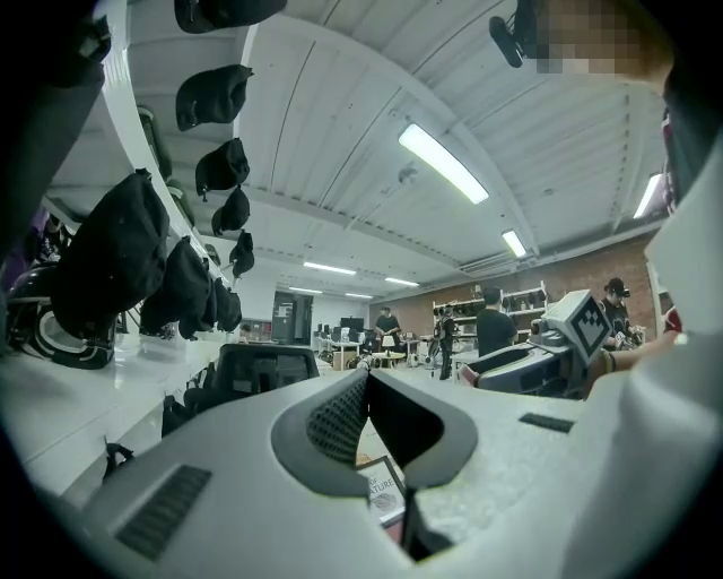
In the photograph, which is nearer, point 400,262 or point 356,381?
point 356,381

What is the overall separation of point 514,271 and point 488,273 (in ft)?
2.17

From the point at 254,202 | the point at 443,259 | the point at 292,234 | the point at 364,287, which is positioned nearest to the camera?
the point at 254,202

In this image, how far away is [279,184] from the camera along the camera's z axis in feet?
6.10

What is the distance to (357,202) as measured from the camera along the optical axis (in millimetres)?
2260

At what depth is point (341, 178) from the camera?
182.3 centimetres

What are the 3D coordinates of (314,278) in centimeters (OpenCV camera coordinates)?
(-137.4, -20.3, 461.9)

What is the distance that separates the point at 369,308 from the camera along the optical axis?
5.33m

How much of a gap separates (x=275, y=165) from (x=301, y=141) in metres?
0.46

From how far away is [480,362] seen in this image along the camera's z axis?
0.686 ft

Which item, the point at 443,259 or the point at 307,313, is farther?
the point at 307,313

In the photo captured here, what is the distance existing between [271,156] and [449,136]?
69.04 inches

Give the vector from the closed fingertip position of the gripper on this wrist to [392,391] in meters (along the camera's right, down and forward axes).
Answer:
(0.007, 0.002, -0.031)

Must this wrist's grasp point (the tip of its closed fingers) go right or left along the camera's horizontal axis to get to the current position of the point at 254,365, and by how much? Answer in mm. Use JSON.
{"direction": "left", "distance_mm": 292}

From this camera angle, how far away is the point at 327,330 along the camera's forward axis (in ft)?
15.22

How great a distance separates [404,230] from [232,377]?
301.3 centimetres

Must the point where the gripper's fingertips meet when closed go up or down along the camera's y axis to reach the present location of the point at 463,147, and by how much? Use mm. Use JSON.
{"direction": "up", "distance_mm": 1276}

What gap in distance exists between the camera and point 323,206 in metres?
2.33

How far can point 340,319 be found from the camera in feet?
15.98

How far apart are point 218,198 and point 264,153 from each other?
125.6 centimetres

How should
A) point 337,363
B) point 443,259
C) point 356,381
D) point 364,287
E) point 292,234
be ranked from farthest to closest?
point 364,287 → point 337,363 → point 443,259 → point 292,234 → point 356,381

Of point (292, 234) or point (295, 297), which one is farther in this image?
point (295, 297)

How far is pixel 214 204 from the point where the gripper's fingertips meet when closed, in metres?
1.05

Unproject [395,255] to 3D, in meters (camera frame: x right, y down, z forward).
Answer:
(0.719, -0.702, 3.770)

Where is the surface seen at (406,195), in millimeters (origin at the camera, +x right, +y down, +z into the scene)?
(554, -1202, 2059)

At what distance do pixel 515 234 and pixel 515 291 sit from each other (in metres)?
1.93

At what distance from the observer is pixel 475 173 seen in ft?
4.52
